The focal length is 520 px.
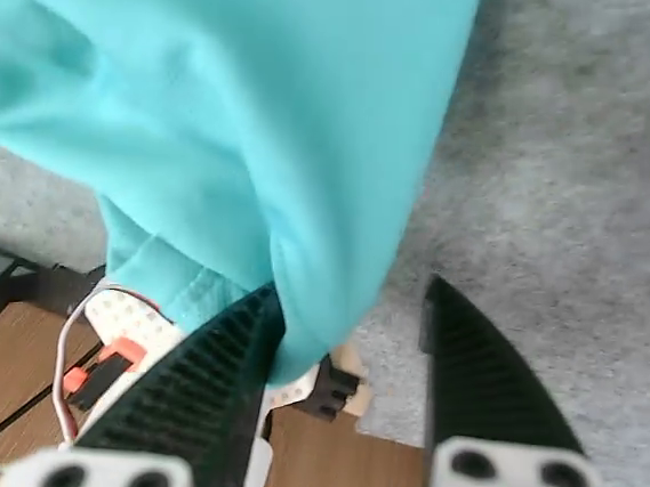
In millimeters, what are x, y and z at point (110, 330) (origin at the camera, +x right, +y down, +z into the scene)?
(-96, 39, 234)

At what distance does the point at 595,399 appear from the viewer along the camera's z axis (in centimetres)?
22.2

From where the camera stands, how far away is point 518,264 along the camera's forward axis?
18.3cm

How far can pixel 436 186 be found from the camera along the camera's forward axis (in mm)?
169

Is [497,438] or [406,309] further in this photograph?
[406,309]

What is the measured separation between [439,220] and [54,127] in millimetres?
127

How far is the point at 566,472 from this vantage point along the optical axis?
0.08m

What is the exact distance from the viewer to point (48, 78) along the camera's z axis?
155 mm

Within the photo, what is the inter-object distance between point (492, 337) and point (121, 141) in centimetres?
12.0

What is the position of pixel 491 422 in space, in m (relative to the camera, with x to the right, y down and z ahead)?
(0.028, 0.030, 0.088)

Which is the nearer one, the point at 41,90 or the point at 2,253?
the point at 41,90

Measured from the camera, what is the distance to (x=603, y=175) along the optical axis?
0.15 meters

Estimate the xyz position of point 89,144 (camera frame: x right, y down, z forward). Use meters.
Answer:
(-0.072, -0.030, 0.158)

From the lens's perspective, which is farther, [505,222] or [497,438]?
[505,222]

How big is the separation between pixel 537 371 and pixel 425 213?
0.301ft

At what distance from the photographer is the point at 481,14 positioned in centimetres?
13.3

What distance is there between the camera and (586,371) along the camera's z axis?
0.693 ft

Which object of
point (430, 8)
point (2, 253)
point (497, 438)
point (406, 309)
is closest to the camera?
point (497, 438)

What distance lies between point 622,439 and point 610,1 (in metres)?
0.19

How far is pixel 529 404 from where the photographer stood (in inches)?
3.61

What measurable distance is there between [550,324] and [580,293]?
19 mm

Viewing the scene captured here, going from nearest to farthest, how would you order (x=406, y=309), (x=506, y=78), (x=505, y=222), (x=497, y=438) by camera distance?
1. (x=497, y=438)
2. (x=506, y=78)
3. (x=505, y=222)
4. (x=406, y=309)

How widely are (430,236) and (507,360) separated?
0.08 metres
